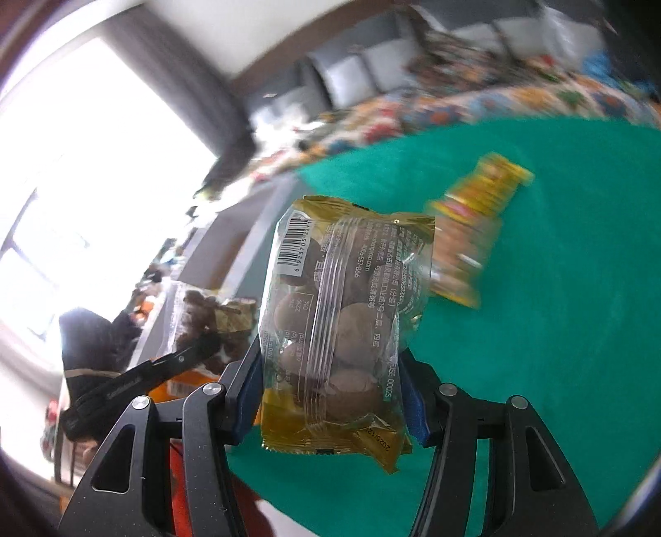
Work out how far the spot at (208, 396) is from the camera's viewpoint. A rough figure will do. Maybe 7 cm.
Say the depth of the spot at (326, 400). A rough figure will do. Close to 9 cm.
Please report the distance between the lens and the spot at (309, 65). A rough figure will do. Approximately 104 cm.
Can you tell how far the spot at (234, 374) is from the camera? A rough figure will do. Looks like 8 cm.
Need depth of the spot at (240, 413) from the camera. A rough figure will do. Around 7 cm.
